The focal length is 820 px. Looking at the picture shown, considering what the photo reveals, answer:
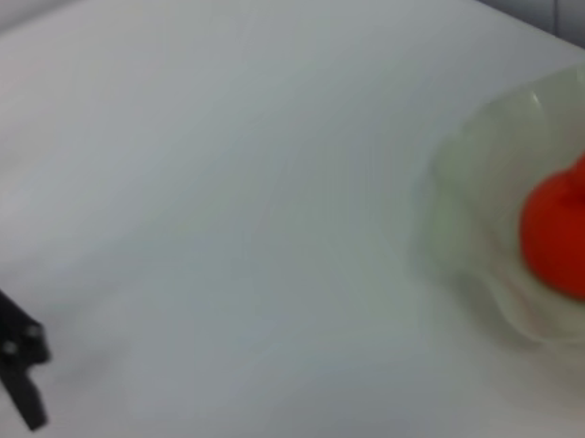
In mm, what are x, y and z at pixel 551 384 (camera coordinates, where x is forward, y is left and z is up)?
(408, -129, -83)

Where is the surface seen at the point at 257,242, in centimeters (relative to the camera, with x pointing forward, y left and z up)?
(54.7, 2.3, -1.5)

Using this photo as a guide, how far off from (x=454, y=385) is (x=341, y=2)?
46.3 cm

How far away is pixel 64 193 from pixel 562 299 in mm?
381

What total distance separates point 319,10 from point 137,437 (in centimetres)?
46.9

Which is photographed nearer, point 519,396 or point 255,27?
point 519,396

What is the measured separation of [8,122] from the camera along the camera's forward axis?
74.1 cm

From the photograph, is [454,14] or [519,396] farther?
[454,14]

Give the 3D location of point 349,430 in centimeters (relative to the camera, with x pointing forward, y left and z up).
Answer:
(41.6, -2.9, -10.7)

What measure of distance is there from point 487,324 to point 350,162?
7.29 inches

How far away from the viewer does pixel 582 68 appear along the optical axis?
518 millimetres

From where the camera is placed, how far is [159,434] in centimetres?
44.4

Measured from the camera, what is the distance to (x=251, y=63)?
729 millimetres

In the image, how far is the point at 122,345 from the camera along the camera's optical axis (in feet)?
1.656

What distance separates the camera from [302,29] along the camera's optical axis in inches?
29.69

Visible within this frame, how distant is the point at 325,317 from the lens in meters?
0.482

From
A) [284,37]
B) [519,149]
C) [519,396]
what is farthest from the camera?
[284,37]

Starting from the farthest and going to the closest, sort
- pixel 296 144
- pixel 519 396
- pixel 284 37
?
1. pixel 284 37
2. pixel 296 144
3. pixel 519 396

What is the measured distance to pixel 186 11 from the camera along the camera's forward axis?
2.734 ft

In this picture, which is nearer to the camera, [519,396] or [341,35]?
[519,396]

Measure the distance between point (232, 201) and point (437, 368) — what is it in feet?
0.704

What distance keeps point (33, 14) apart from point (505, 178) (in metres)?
0.553

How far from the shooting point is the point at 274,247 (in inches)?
21.24
